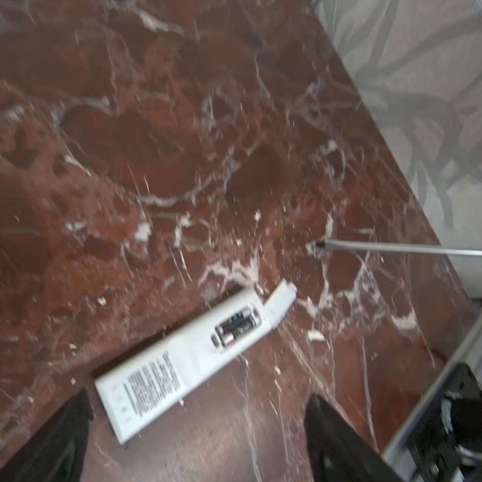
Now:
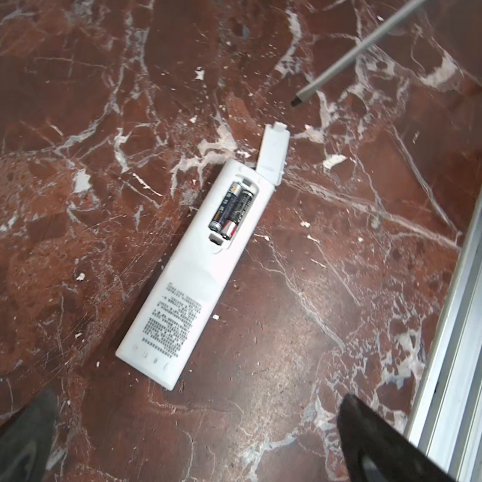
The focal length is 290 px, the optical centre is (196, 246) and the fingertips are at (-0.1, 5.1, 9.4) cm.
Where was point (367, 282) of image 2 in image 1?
[301, 447]
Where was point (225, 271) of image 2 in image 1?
[208, 370]
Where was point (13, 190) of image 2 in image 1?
[93, 205]
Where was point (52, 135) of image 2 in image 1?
[141, 187]
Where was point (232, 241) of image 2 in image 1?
[226, 350]
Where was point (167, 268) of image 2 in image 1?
[169, 338]
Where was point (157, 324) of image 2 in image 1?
[141, 379]
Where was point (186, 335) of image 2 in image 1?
[157, 403]
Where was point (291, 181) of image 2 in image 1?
[281, 331]
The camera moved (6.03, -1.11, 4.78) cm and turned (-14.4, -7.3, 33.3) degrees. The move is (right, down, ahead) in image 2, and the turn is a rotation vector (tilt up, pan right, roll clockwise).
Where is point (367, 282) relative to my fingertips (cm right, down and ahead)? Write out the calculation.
In image 1: (301, 447)
Lens distortion: small, but non-square pixels can throw off triangulation
Estimated depth ≈ 26.5 cm
Right of the camera ≈ 15.7 cm
Down from the camera ≈ 3.1 cm
From the fingertips = (right, down, depth) - fingertips = (15.7, 3.1, 26.5) - (-0.1, 5.1, 9.4) = (15.8, -2.0, 17.1) cm
Between the fingers? no
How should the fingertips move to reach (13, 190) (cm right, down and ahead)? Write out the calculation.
In image 1: (93, 205)
Lens distortion: small
With the camera's turn undone = (93, 205) rotated by (14.4, 7.3, -33.3) degrees = (102, 189)
Parallax in x = 102 - 13 = 89 px
Pixels from centre = 102 - 196 = -94 px
Depth = (focal length * move right - pixels from centre * move ahead) / parallax = (290 * 6.03 - (-94) * 4.78) / 89 = (1748.7 - (-449.32)) / 89 = 2198.02 / 89 = 24.7 cm
Right of the camera ≈ -15.6 cm
Down from the camera ≈ -4.5 cm
From the fingertips = (right, down, depth) - fingertips = (-15.6, -4.5, 24.7) - (-0.1, 5.1, 9.4) = (-15.5, -9.6, 15.3) cm
Between the fingers? no
